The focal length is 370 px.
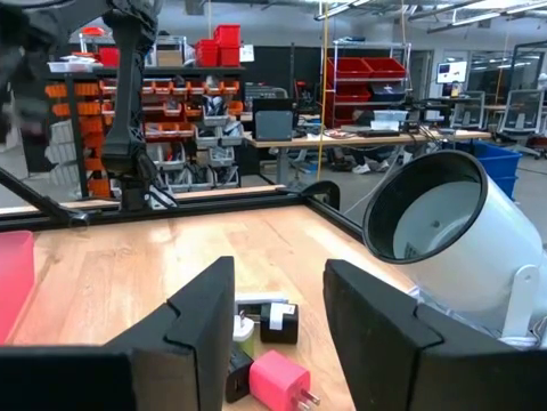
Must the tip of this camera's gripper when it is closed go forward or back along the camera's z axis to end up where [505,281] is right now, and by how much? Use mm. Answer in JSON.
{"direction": "forward", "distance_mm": 183}

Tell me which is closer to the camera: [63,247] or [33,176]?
[63,247]

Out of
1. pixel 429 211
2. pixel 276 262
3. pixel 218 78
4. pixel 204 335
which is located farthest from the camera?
pixel 218 78

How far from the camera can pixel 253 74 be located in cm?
453.2

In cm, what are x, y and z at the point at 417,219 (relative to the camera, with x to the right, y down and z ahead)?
(14.1, 1.4, 37.5)

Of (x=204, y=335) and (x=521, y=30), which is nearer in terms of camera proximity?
(x=204, y=335)

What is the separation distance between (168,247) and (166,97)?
185.8 centimetres

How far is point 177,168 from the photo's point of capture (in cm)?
231.0

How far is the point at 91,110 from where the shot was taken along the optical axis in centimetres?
232.0

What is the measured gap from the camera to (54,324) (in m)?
0.389

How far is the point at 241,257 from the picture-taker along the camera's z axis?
563mm

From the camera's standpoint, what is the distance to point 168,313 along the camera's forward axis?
0.068 m

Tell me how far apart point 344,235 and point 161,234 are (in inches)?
12.72

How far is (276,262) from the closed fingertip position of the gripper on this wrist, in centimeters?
44.3

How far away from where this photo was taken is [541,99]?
512.2cm

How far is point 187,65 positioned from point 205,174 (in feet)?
2.208

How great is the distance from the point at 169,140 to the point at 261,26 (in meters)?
3.054

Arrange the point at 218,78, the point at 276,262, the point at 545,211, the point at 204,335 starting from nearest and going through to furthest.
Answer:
1. the point at 204,335
2. the point at 276,262
3. the point at 218,78
4. the point at 545,211

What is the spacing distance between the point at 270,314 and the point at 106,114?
2.260 m

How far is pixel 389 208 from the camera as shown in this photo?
0.358 meters

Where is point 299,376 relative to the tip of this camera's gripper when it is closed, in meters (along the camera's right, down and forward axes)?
(0.018, 0.113, 0.178)

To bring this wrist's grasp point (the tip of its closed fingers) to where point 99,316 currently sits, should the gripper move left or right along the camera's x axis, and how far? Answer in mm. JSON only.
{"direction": "left", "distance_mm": 201}

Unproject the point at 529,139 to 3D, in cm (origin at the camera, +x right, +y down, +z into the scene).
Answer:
(343.9, -88.6, 525.7)

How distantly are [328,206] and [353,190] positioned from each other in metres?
2.961

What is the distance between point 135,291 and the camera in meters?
0.462

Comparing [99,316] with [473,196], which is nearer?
[473,196]

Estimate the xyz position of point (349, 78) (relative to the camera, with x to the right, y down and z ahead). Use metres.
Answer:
(0.867, -1.476, 4.369)
